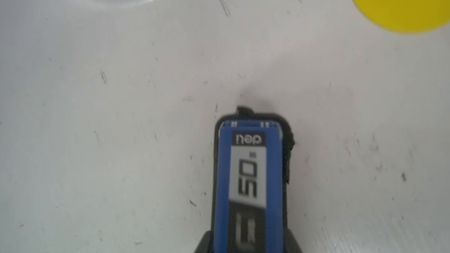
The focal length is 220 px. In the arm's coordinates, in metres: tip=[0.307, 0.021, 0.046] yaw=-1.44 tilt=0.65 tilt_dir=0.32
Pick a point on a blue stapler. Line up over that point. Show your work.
Blue stapler: at (248, 169)
Spot straight below the gripper: (243, 240)
Offset right in the image: about 0.004 m
Offset up in the image: about 0.029 m
Image right, in the arm's axes = (cos(yaw), sin(yaw)) = (cos(-1.44), sin(-1.44)) = (0.130, -0.991)
Image up, in the arm's axes = (-sin(yaw), cos(yaw)) = (0.991, 0.130)
Move = offset right * image right + offset up * image up = 0.004 * (0.130, -0.991) + 0.029 * (0.991, 0.130) = (0.029, 0.000) m
Goal = tip + move = (0.307, 0.021) + (0.029, 0.000) = (0.336, 0.021) m
Length of the move = sqrt(0.029^2 + 0.000^2) = 0.029 m
Already lined up (within 0.02 m)? 0.029 >= 0.02, so no
